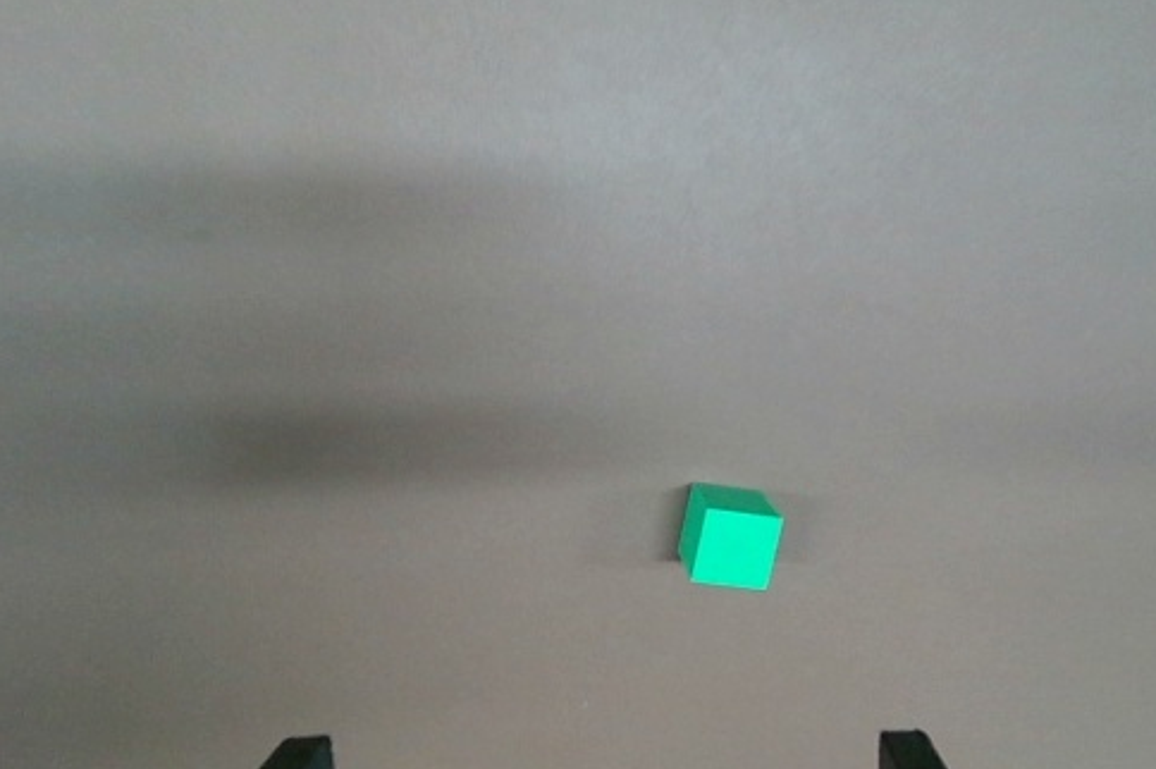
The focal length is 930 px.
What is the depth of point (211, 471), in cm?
39.1
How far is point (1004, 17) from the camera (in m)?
0.390
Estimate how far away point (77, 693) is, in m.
0.409
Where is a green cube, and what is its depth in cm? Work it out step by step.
Pixel: (729, 538)
Opposite edges: (722, 585), (738, 488)
Size in pixels = sqrt((738 - 722)^2 + (585 - 488)^2) = 98 px
Real size ≈ 4.4 cm
Depth = focal length * real size / size in pixels = 930 * 4.4 / 98 = 41.8 cm
